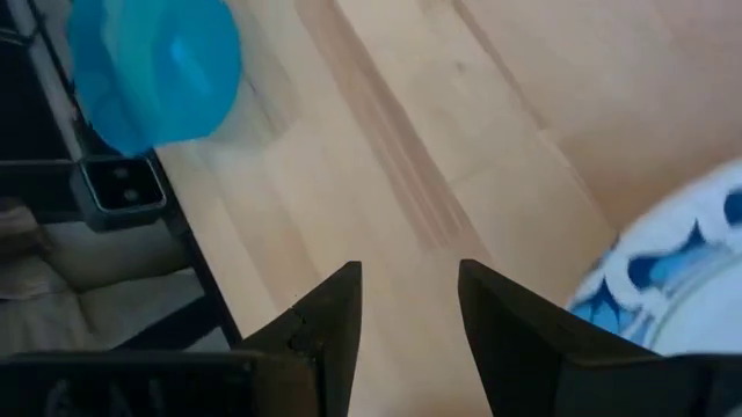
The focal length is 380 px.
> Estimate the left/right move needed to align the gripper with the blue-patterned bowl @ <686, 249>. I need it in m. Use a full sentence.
The arm's lateral step to align the jaws with the blue-patterned bowl @ <686, 249> is 0.072 m right.
